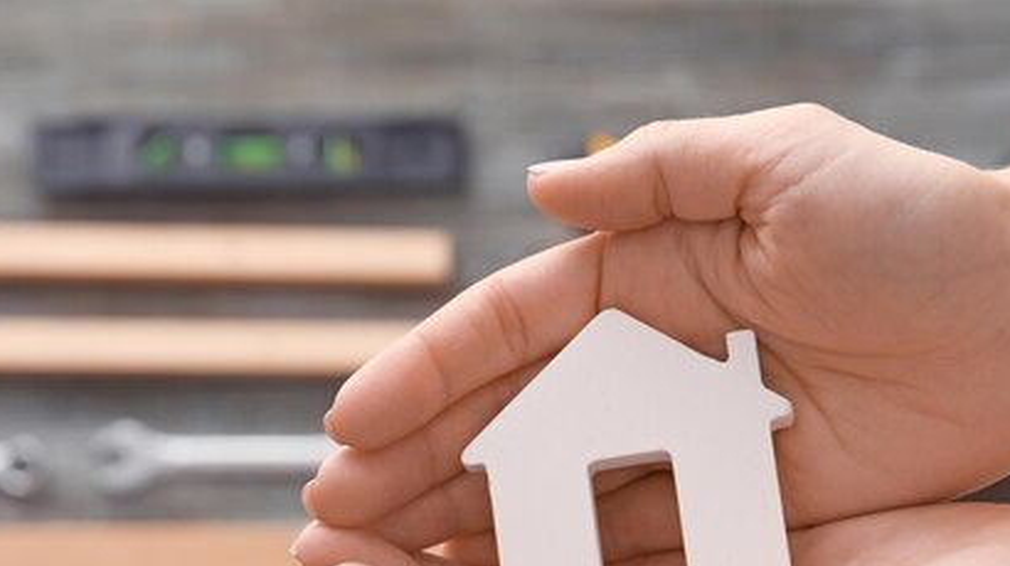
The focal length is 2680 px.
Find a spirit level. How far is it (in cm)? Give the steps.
Location: (247, 156)
Opposite edges: (35, 156), (464, 156)
Apparent span = 464 - 35 = 429 px
Real span: about 19.5 cm
Distance = focal length * real span / apparent span = 2680 * 19.5 / 429 = 121.8 cm
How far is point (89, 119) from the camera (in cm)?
123.1
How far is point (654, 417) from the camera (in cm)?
89.8
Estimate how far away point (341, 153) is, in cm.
121.9
